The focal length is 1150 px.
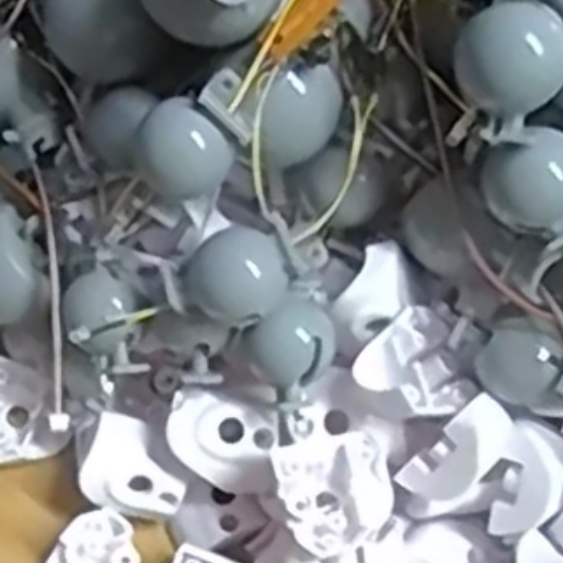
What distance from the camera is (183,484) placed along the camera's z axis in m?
0.335

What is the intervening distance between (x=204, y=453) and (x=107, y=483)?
32 mm

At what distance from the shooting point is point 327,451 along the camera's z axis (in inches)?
12.41

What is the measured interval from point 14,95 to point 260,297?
0.339 feet

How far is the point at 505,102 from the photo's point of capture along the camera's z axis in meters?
0.276

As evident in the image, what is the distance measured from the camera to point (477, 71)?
0.895 ft

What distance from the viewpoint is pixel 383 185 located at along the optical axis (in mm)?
319

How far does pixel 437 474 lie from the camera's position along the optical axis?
30.9 centimetres

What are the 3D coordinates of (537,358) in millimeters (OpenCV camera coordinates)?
(66, 20, 305)

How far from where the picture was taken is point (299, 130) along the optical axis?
0.989 ft

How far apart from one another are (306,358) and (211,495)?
0.203ft

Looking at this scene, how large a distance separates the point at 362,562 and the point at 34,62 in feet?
0.558

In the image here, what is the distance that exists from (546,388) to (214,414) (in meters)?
0.090

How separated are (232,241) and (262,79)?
40 mm

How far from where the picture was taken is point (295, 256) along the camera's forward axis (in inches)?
11.65

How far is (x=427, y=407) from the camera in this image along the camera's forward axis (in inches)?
11.96

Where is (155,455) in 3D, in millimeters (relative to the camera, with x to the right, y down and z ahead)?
(-37, 51, 332)

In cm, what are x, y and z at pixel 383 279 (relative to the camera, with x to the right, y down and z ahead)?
(2.7, 0.0, 31.8)
